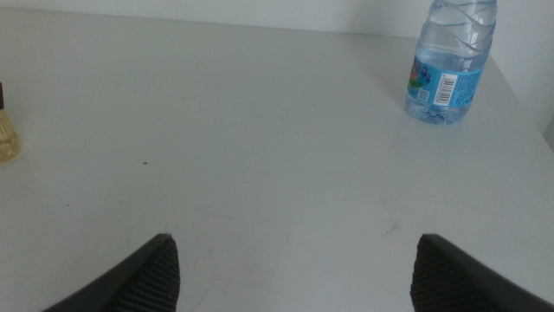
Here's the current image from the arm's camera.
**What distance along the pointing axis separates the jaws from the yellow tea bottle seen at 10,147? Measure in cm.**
23 centimetres

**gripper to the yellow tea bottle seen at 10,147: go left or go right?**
left

